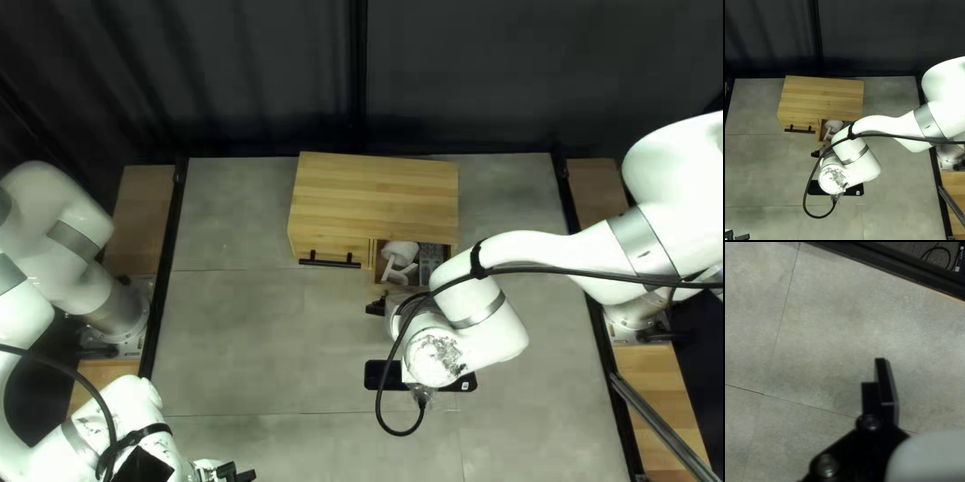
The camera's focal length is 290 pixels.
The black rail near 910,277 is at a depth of 27.3 centimeters.
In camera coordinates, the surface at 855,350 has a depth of 30.6 centimeters.
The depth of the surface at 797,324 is 29.4 centimeters.
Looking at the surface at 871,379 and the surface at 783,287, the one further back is the surface at 871,379.
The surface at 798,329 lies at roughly 29.6 centimeters from the camera.
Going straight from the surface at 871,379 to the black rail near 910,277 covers 11.8 centimeters.
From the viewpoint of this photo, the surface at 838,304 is 28.5 centimeters away.
